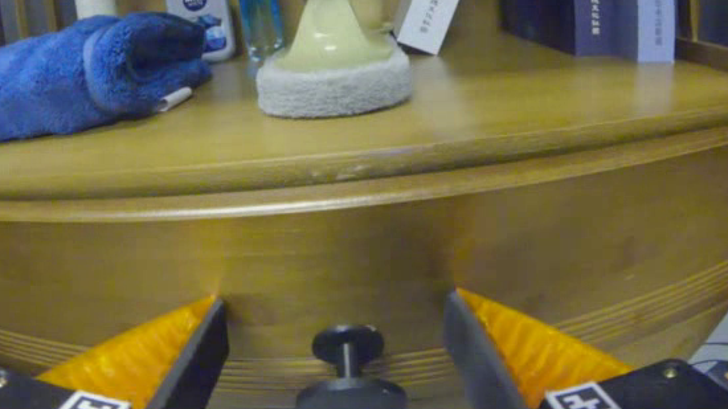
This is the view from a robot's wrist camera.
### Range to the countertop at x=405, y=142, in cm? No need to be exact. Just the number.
15

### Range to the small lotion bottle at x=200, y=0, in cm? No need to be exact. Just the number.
34

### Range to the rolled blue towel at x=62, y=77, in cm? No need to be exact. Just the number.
17

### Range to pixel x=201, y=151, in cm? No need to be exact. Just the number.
15

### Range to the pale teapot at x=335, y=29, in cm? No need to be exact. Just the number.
18

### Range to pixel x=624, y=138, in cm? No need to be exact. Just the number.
15

